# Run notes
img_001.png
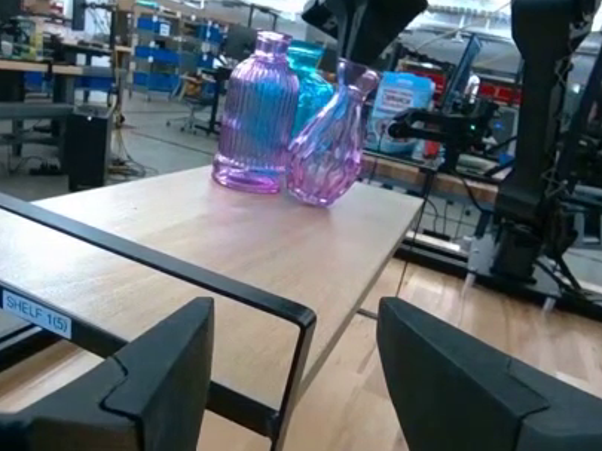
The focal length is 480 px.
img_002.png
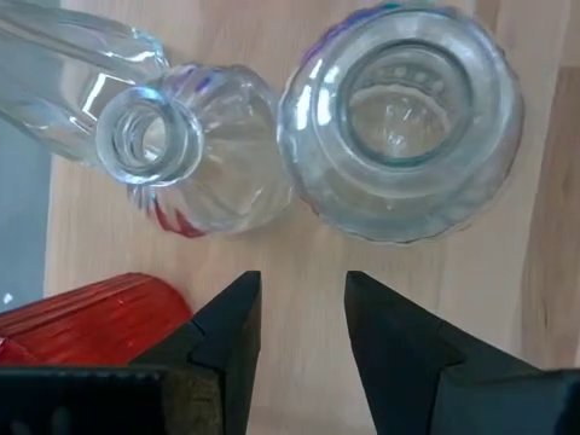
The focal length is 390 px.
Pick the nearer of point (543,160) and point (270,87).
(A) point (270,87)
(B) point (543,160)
(A)
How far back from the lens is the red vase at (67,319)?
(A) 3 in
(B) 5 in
(B)
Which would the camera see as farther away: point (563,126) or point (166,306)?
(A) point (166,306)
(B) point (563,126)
(B)
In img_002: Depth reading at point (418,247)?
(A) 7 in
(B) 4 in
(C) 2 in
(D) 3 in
(A)
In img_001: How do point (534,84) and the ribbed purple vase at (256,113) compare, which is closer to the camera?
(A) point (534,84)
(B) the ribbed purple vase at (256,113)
(B)
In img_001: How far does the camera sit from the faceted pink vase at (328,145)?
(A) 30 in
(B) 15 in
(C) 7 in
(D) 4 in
(B)
